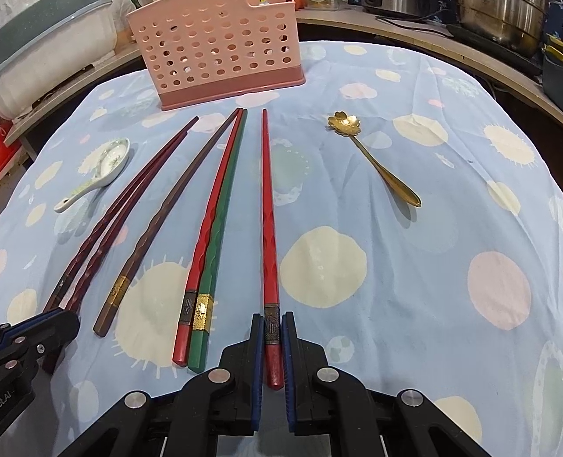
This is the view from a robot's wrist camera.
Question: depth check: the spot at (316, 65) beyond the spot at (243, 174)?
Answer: Yes.

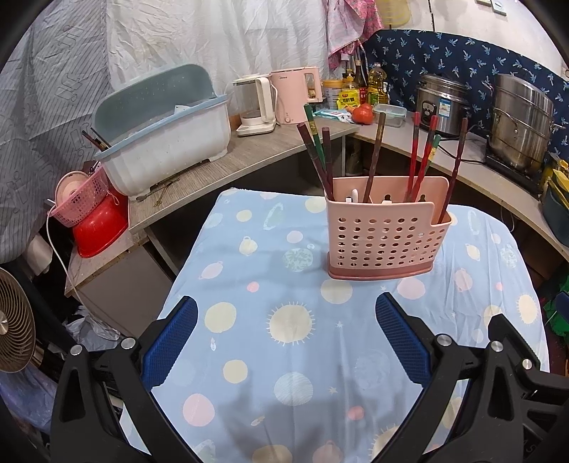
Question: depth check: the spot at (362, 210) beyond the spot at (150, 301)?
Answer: No.

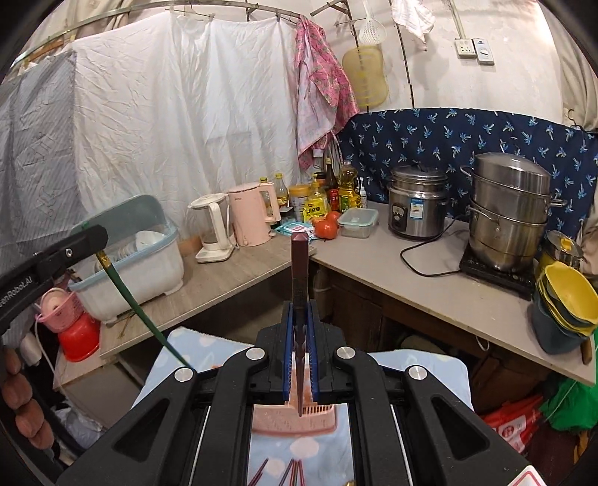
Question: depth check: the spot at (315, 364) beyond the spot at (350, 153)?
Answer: No.

